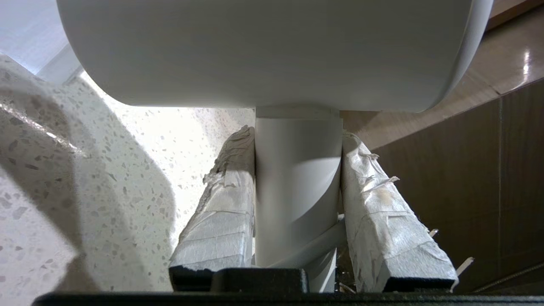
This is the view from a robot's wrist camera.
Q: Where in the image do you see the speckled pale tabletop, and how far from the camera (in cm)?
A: (128, 170), 16.0 centimetres
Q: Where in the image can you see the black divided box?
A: This photo doesn't show any black divided box.
